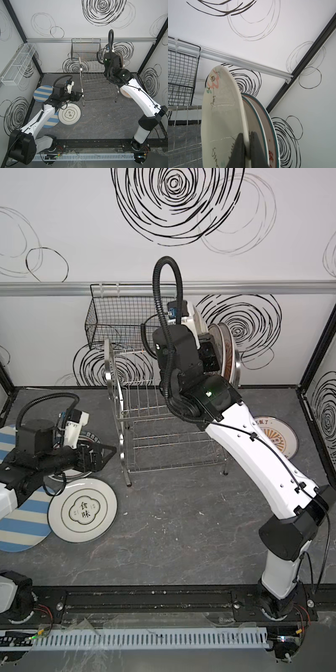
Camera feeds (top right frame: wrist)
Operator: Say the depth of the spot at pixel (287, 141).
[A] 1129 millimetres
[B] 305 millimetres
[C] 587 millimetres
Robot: C
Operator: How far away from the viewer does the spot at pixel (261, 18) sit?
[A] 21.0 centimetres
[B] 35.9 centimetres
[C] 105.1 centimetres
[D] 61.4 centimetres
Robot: B
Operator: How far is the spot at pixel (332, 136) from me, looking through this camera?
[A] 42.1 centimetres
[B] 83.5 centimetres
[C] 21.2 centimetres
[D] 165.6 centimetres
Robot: A
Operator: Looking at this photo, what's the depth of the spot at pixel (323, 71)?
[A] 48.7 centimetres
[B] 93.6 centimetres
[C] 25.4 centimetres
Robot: A
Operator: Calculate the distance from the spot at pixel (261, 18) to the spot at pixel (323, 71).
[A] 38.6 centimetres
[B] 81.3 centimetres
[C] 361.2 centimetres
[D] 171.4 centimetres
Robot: A
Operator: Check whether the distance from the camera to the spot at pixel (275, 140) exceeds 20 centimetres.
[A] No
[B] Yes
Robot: A
